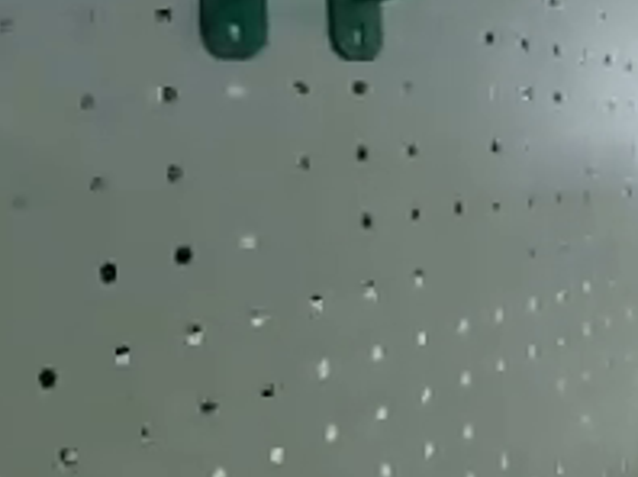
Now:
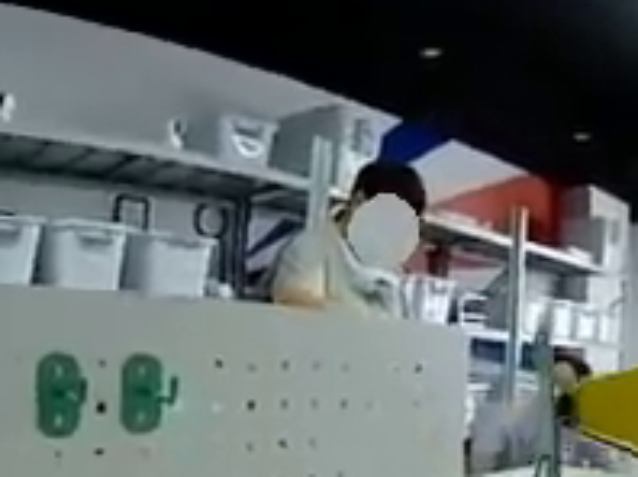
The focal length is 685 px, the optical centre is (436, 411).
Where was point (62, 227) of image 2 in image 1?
hidden
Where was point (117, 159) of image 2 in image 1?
out of view
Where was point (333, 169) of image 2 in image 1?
out of view
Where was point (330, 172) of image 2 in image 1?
out of view
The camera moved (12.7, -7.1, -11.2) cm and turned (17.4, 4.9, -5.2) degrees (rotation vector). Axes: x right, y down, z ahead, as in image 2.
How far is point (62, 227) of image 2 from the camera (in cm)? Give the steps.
Match in image 1: hidden, so can't triangulate
Depth: about 199.1 cm
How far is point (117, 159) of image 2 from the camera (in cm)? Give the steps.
Match in image 1: out of view, so can't triangulate
Depth: about 228.3 cm
